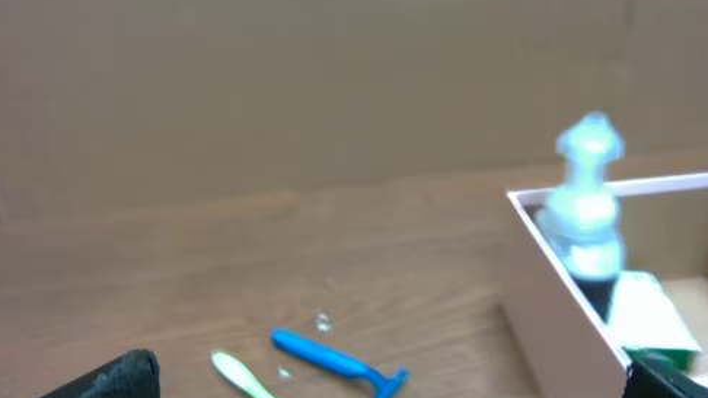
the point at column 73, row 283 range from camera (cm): 49
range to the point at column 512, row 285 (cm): 35
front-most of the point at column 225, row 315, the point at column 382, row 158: point at column 225, row 315
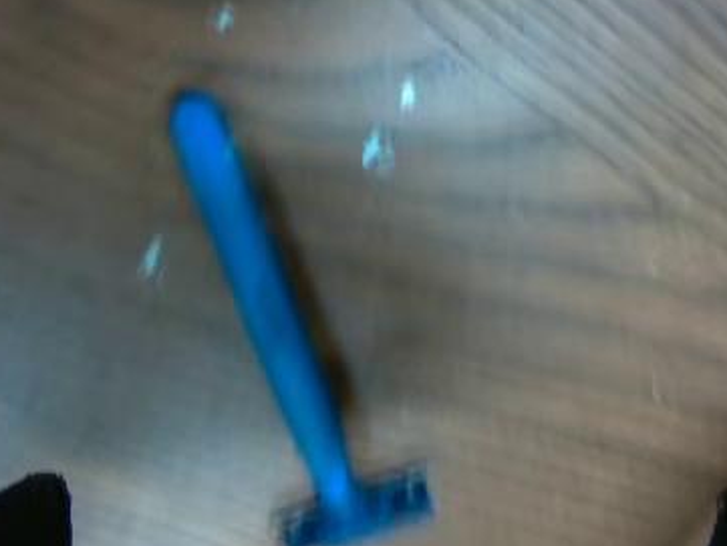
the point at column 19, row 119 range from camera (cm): 14
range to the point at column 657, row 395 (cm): 18
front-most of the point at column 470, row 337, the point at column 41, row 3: point at column 41, row 3
